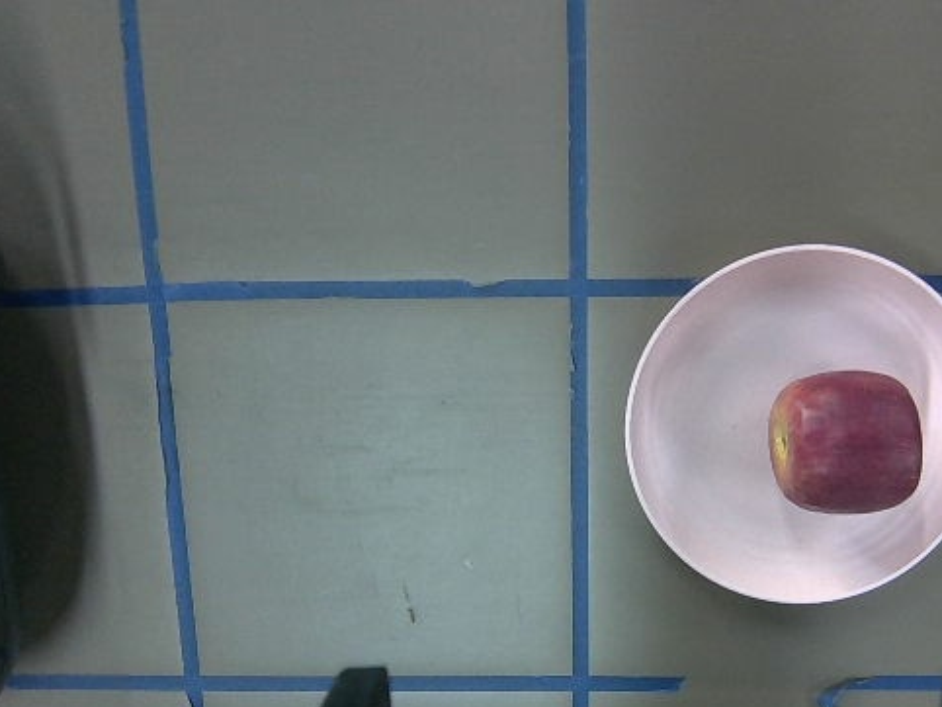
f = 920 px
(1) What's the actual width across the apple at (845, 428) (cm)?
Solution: 7.6 centimeters
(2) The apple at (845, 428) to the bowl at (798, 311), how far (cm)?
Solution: 8.8 centimeters
